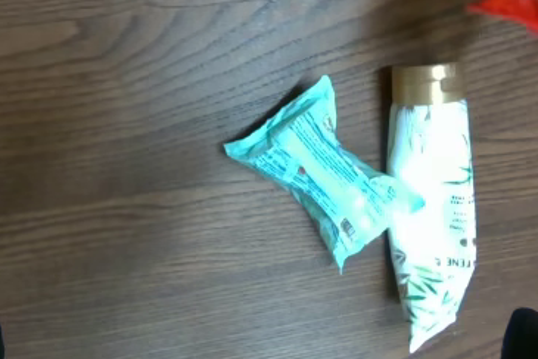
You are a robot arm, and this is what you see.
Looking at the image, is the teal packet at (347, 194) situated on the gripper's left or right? right
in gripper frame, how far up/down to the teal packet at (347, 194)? down: 9.0 cm
